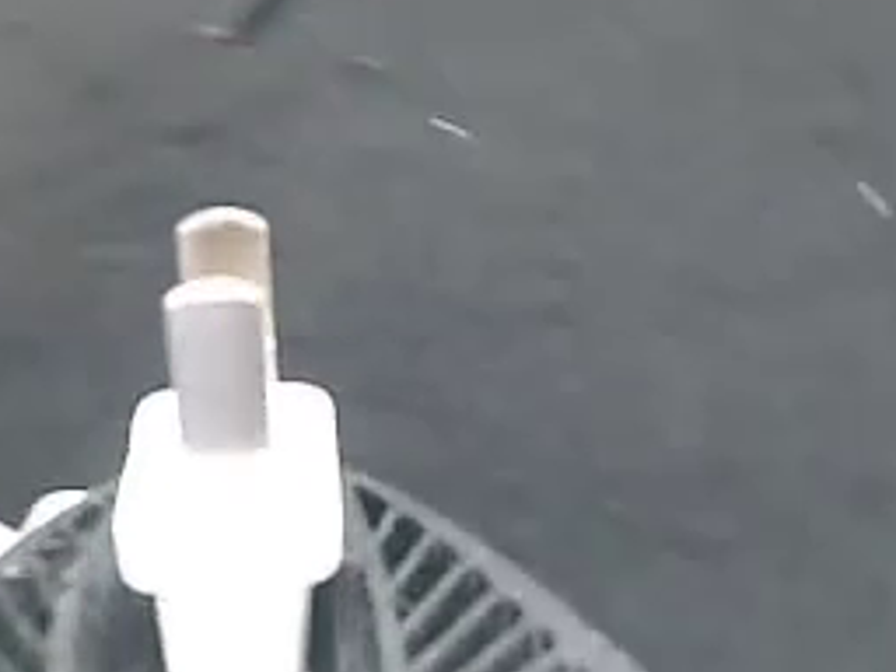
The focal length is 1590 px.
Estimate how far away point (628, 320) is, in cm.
21.9
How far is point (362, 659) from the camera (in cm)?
11.4
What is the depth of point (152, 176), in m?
0.22
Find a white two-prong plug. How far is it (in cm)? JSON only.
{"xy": [225, 418], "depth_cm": 11.5}
